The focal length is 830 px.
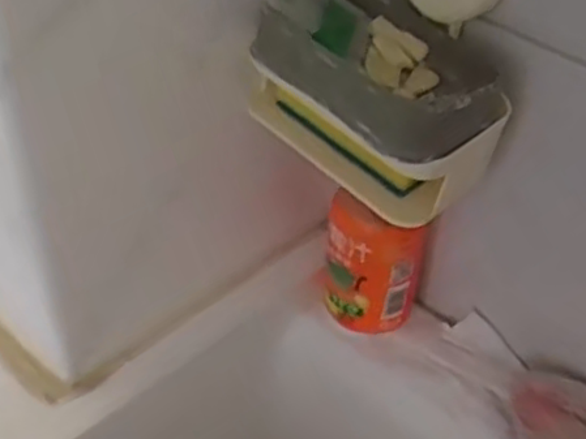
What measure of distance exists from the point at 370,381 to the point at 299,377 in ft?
0.203

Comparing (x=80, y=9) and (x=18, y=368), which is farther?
(x=18, y=368)

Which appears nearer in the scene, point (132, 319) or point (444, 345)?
point (132, 319)

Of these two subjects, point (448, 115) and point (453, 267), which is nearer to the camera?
point (448, 115)

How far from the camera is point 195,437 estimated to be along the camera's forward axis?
2.266 ft

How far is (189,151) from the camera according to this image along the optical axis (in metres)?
0.491

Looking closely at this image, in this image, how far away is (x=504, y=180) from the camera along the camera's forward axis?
51.3 cm

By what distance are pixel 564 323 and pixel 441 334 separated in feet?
0.303

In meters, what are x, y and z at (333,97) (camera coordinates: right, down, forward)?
(0.020, -0.061, 0.412)

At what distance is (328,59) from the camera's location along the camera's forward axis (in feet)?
1.353

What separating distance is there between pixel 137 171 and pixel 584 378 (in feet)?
1.008

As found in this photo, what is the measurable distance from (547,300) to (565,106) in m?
0.140

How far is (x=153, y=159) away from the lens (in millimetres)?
480

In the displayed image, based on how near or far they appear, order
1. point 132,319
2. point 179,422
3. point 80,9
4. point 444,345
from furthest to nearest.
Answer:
point 179,422 → point 444,345 → point 132,319 → point 80,9

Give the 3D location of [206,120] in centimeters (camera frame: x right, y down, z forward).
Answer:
(-5.0, -5.8, 48.2)

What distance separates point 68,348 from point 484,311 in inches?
10.83

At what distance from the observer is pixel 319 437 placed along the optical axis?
0.607 meters

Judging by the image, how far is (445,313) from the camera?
59.8 cm

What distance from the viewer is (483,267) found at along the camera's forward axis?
55.4 cm

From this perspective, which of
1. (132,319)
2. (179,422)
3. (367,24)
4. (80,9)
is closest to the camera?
(80,9)

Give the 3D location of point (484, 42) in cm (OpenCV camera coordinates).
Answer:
(11.0, -10.2, 46.8)

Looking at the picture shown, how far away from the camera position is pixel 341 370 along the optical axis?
1.887ft

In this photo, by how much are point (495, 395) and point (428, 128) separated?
22.1 cm
